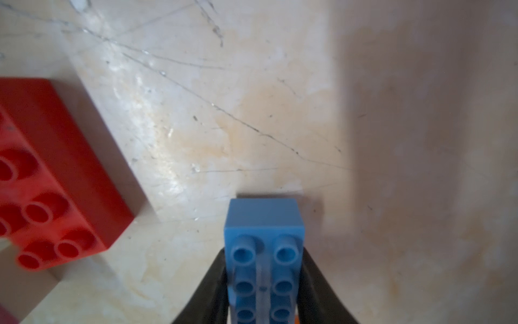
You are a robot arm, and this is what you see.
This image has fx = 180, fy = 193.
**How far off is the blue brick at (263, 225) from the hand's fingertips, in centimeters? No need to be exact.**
4 centimeters

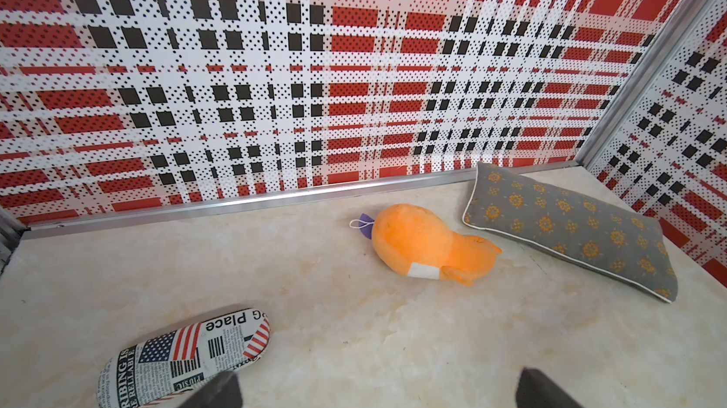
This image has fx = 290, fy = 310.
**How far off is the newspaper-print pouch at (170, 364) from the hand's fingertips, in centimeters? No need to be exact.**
31 centimeters

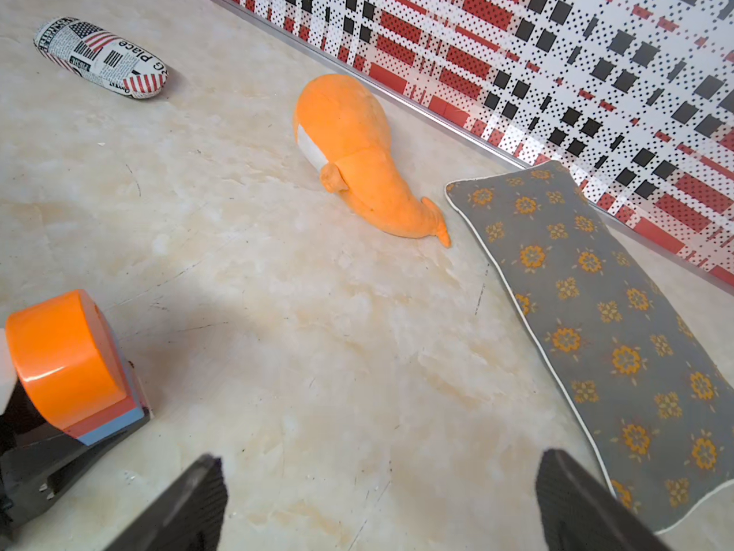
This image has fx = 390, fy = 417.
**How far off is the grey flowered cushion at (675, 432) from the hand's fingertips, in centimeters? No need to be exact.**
36 centimeters

